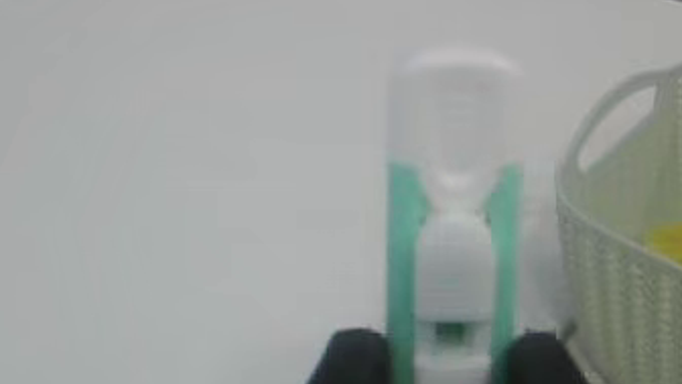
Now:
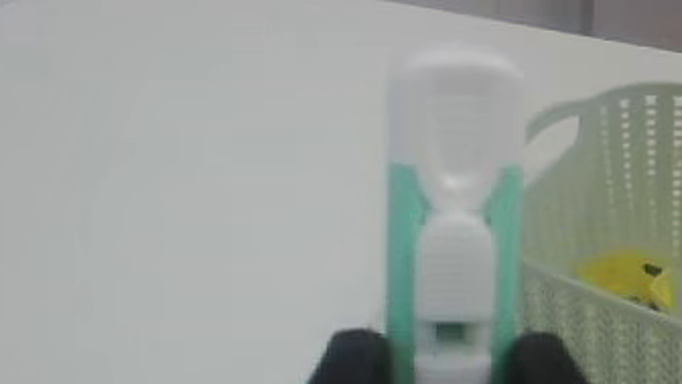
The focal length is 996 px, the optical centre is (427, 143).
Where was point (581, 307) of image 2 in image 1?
[657, 277]
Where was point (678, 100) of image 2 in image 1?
out of view
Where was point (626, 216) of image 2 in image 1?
out of view
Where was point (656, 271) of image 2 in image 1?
out of view
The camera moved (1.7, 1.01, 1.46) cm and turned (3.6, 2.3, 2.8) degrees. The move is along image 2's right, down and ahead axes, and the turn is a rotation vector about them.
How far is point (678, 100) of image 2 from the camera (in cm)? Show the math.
Same point in image 1: out of view, so can't triangulate
Depth ~ 44.3 cm
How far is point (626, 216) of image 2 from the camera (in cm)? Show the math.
Same point in image 1: out of view, so can't triangulate
Depth ~ 46.2 cm
